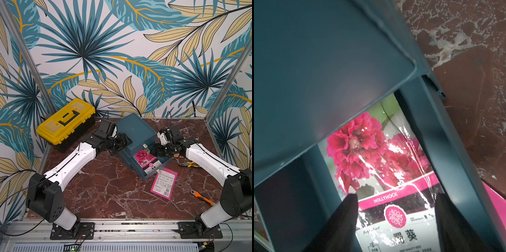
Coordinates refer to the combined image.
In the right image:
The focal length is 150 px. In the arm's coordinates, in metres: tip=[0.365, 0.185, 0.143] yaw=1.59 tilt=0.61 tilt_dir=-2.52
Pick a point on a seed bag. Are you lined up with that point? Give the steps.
Seed bag: at (381, 159)
Going straight down, the gripper lands at: (416, 175)
Error right in the image ≈ -0.034 m
Error up in the image ≈ 0.011 m
Image right, in the arm's axes = (cos(yaw), sin(yaw)) = (cos(1.59), sin(1.59)) = (-0.019, 1.000)
Image up, in the arm's axes = (-sin(yaw), cos(yaw)) = (-1.000, -0.019)
Move = error right × image right + error up × image up = -0.034 × (-0.019, 1.000) + 0.011 × (-1.000, -0.019) = (-0.010, -0.034) m
New position = tip + move = (0.365, 0.185) + (-0.010, -0.034) = (0.355, 0.151) m
Length of the move = √((-0.010)² + (-0.034)²) = 0.035 m
Lined up (within 0.02 m)? 0.035 ≥ 0.02, so no
